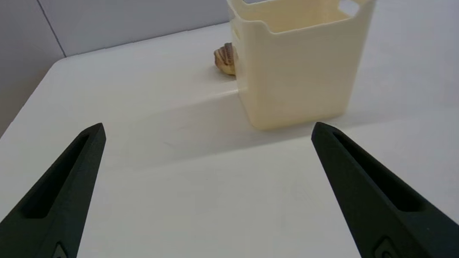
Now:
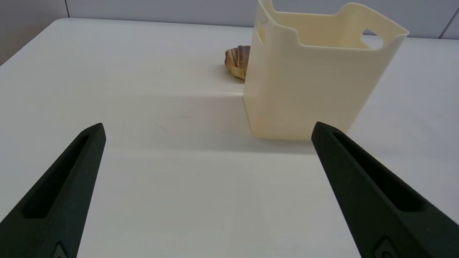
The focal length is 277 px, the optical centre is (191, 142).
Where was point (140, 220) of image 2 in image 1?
[158, 237]
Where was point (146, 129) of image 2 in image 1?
[151, 148]
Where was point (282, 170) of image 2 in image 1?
[288, 158]
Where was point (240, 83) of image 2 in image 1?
[234, 80]
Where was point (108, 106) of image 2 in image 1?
[112, 134]
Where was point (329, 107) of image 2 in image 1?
[321, 85]
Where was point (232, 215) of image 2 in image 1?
[244, 214]
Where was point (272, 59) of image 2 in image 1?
[249, 54]
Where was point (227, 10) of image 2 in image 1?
[210, 9]
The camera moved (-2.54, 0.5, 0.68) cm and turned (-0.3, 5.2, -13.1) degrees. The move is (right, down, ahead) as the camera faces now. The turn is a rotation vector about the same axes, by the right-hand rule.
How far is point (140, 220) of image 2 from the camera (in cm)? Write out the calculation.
Match in image 1: (158, 237)
Lens distortion: small
With the camera's turn undone = (158, 237) rotated by (0.3, -5.2, 13.1) degrees = (111, 224)
Parallax in x = 111 - 140 = -29 px
Pixels from centre = 111 - 191 = -80 px
Depth = (focal length × move right - pixels from centre × move ahead) / parallax = (277 × (-2.54) - (-80) × 0.68) / (-29) = (-703.58 - (-54.4)) / (-29) = -649.18 / (-29) = 22.4 cm
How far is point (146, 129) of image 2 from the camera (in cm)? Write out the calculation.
Match in image 1: (151, 148)
Lens distortion: small
With the camera's turn undone = (151, 148) rotated by (0.3, -5.2, 13.1) degrees = (125, 134)
Parallax in x = 125 - 146 = -21 px
Pixels from centre = 125 - 191 = -66 px
Depth = (focal length × move right - pixels from centre × move ahead) / parallax = (277 × (-2.54) - (-66) × 0.68) / (-21) = (-703.58 - (-44.88)) / (-21) = -658.7 / (-21) = 31.4 cm
